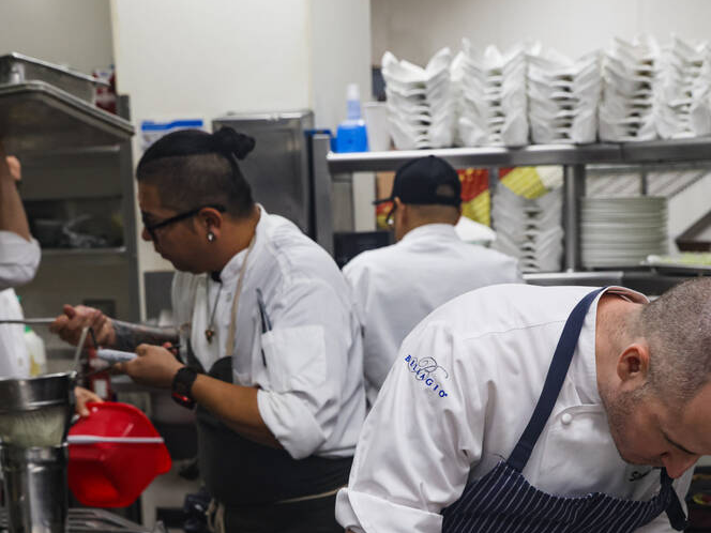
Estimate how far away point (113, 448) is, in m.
2.615
